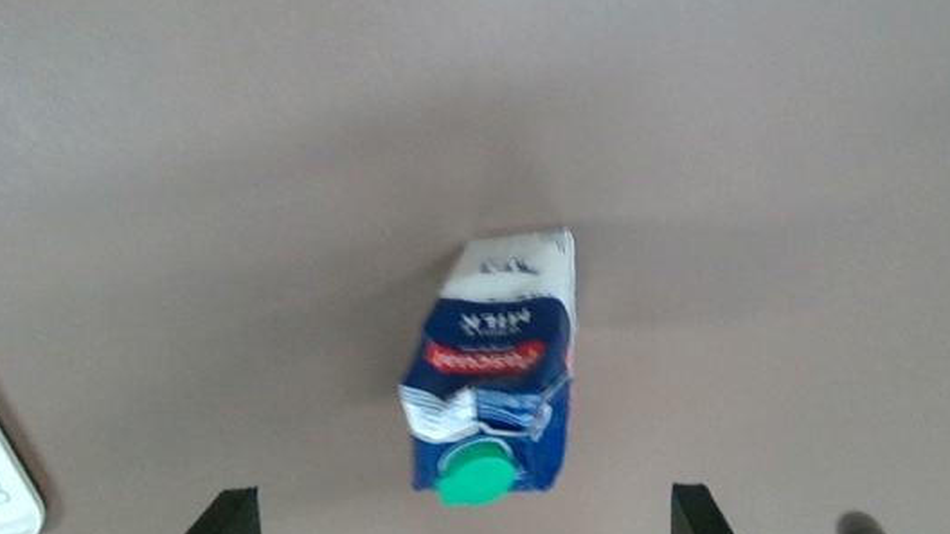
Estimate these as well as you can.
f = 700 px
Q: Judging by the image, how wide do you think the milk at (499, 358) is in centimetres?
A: 7.4
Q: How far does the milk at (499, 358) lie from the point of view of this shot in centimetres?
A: 32.2
